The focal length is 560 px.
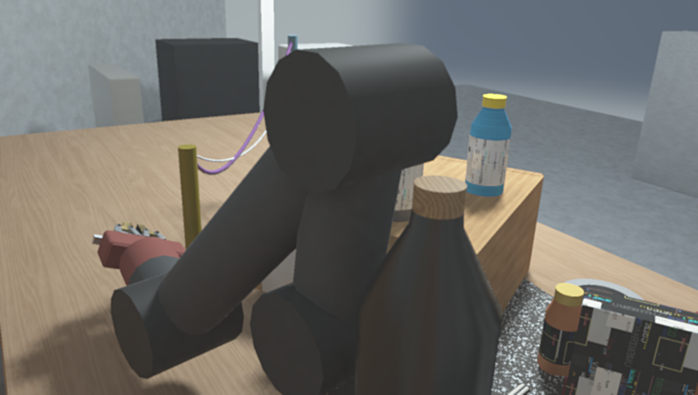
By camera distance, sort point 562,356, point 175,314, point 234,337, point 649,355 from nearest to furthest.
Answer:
point 649,355 < point 175,314 < point 234,337 < point 562,356

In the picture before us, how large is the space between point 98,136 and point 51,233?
0.696 metres

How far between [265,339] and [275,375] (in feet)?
0.101

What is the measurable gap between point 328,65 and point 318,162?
6.2 centimetres

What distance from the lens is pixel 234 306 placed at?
523 millimetres

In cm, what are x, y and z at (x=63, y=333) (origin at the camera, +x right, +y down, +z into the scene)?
(-35.5, 17.0, 70.1)

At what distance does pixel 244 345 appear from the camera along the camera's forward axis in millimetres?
691

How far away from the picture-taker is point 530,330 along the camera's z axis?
74.0 cm

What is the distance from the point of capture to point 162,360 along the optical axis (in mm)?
527

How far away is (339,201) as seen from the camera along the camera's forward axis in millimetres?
383

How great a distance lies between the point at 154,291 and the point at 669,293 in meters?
0.737

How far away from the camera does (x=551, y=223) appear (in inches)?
106.43

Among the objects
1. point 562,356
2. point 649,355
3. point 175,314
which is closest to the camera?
point 649,355

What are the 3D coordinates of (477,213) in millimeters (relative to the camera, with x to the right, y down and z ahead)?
(159, 20, 696)

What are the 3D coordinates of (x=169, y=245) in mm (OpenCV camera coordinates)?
(-213, 57, 667)

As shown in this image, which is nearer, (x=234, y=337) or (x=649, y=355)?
(x=649, y=355)

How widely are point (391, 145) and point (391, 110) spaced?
0.022 m

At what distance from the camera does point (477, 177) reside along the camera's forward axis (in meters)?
0.751

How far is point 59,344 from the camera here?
0.680m

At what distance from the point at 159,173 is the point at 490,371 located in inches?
43.97

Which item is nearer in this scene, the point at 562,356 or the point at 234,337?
the point at 234,337

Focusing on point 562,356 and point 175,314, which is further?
point 562,356

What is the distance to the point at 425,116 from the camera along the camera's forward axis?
370 mm
